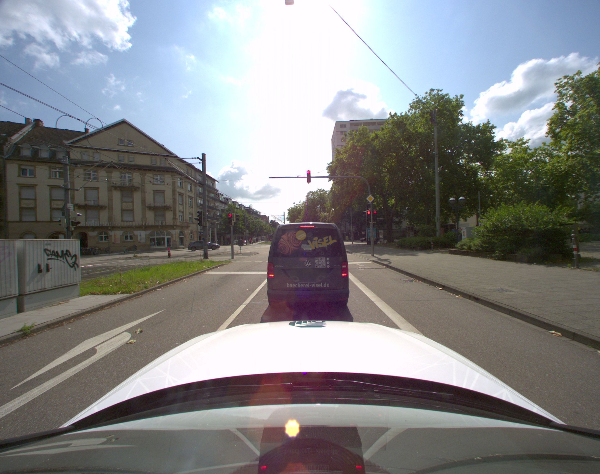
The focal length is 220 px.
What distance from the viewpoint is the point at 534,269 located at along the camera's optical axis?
7534mm

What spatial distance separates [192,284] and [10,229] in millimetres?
51048

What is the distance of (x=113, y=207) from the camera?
40.7m

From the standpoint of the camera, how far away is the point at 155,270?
9.07 metres

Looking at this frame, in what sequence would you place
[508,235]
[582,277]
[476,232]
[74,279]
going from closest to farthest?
[74,279], [582,277], [508,235], [476,232]

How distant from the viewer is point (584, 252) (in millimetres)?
10824

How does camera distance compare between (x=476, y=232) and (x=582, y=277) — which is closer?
(x=582, y=277)

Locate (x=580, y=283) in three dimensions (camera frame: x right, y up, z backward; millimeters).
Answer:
(6816, -1162, -5547)

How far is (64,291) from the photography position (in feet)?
17.2

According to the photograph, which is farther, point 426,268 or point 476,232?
point 476,232

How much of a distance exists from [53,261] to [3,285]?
37.4 inches

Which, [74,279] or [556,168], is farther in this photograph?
[556,168]

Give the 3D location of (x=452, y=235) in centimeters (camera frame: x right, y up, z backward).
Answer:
(1169, 6, -1767)

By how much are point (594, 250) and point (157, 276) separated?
1991 cm

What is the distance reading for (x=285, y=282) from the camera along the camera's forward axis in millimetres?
4022

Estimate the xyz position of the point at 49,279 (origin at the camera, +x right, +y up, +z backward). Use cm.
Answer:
(-556, -94, -490)

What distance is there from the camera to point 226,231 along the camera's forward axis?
242 feet

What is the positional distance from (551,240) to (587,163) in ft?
112

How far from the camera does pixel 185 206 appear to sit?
48506 mm

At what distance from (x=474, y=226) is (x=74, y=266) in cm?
1808

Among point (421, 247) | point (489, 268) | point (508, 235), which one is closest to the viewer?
point (489, 268)

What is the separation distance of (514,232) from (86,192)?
56.3 meters

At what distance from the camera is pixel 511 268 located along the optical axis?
7.98 metres
